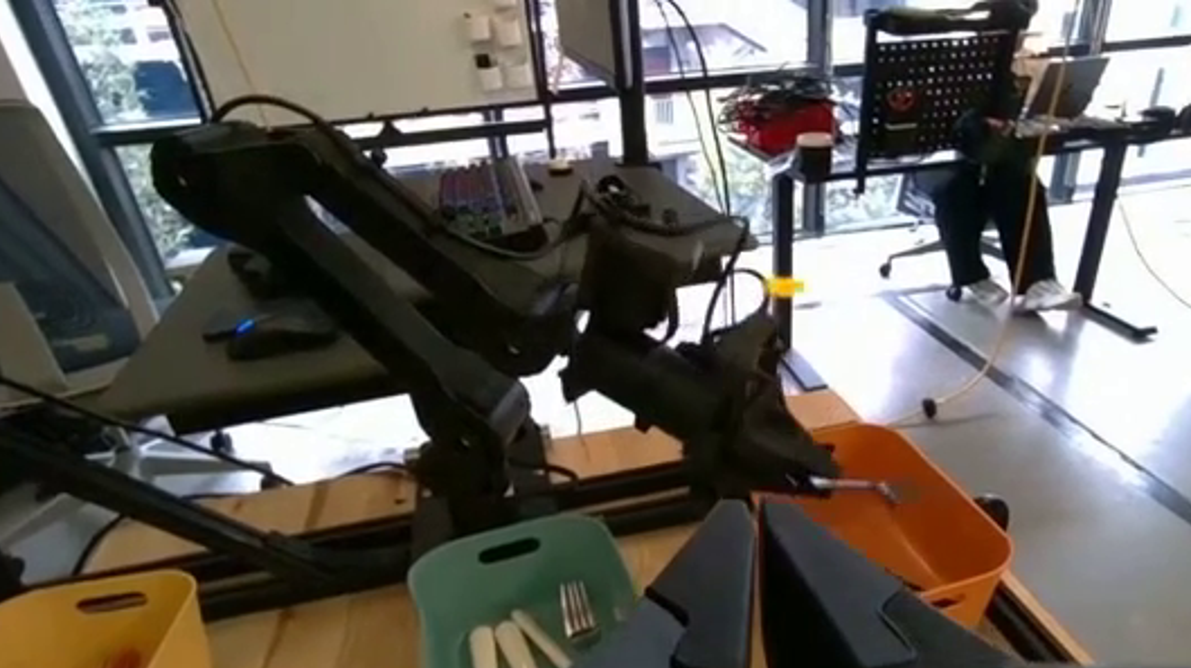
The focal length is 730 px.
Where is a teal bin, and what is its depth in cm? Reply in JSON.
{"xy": [496, 574], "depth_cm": 55.7}
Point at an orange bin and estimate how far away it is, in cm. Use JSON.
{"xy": [930, 538], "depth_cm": 59.5}
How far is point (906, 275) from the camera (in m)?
3.470
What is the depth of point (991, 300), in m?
3.127
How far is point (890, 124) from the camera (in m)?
2.072
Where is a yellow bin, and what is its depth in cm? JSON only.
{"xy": [46, 639], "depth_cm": 51.4}
